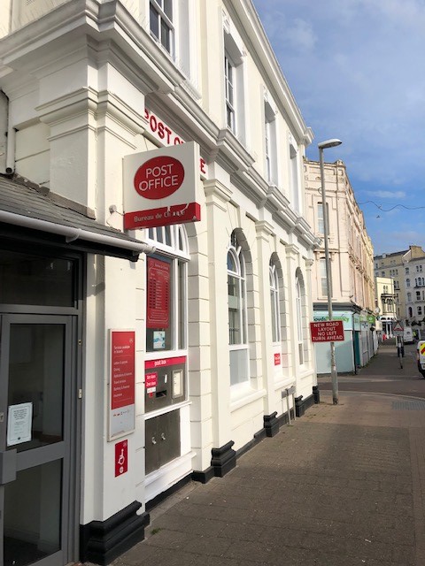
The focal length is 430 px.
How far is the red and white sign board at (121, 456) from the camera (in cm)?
409.0
